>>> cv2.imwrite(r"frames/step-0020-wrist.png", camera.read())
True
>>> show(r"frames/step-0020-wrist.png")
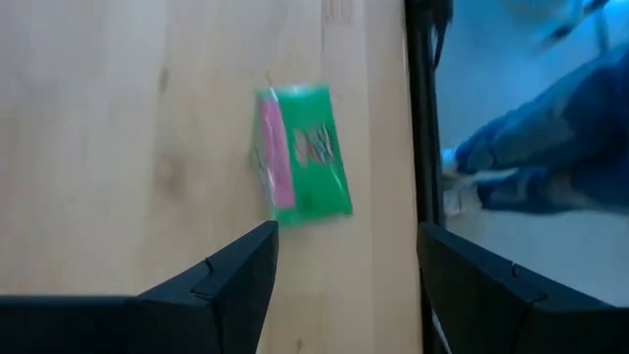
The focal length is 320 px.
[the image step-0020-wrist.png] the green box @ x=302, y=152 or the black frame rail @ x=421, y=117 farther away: the black frame rail
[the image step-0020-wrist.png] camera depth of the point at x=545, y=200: 833 mm
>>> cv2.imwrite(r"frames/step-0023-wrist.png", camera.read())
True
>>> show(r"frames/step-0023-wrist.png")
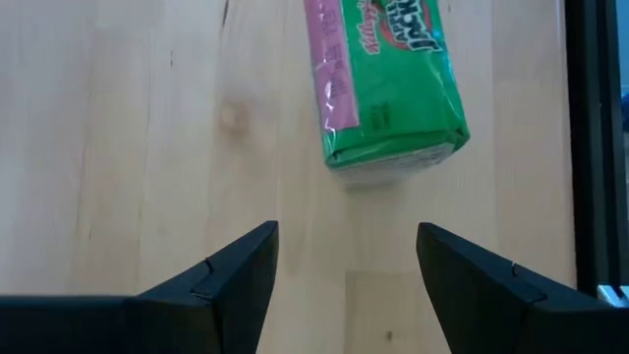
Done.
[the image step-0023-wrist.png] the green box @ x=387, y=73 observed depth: 86 mm
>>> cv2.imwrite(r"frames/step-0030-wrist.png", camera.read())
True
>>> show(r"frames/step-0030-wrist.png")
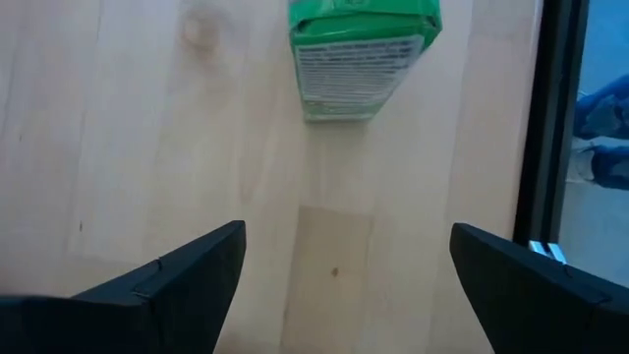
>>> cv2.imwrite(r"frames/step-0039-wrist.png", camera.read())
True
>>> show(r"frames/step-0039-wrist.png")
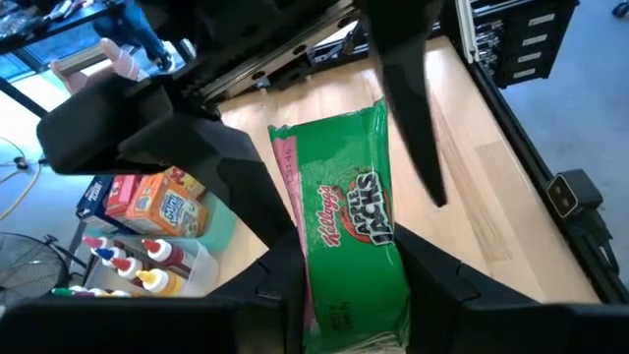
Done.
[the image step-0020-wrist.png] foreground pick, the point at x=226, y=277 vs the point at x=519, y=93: the point at x=226, y=277
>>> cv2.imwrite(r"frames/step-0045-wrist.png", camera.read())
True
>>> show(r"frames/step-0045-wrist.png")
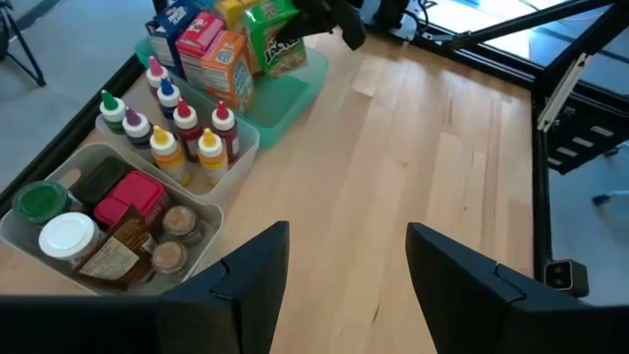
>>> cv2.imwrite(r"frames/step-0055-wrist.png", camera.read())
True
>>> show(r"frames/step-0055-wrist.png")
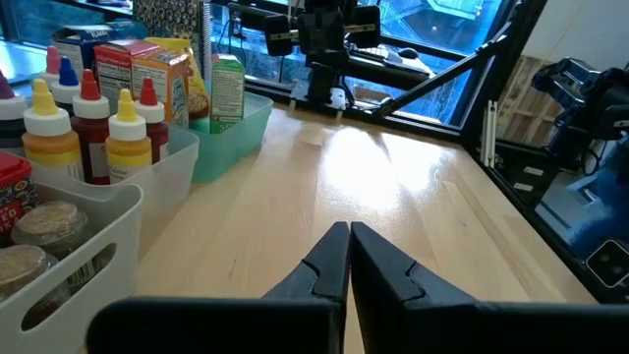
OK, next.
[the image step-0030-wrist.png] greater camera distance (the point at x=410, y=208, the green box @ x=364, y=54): the point at x=410, y=208
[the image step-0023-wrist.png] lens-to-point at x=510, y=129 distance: 207 mm
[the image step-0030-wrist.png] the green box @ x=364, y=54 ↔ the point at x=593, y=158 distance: 1225 mm
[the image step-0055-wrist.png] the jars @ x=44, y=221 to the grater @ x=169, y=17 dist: 441 mm
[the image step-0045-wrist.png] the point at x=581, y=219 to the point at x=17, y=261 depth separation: 1231 mm
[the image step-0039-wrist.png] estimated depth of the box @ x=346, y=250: 81 mm
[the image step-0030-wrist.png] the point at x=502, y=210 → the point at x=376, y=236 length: 87 mm
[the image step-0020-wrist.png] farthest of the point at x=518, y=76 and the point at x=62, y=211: the point at x=518, y=76
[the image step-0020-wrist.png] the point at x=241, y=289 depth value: 71 mm
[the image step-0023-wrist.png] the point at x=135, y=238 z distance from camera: 215 mm
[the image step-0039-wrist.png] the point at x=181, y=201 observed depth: 511 mm
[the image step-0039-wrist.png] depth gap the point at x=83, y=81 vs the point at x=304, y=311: 478 mm
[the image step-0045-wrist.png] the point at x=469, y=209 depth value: 529 mm
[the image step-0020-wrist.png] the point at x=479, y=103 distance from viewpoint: 1401 mm
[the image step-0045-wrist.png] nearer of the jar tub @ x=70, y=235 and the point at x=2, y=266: the jar tub @ x=70, y=235
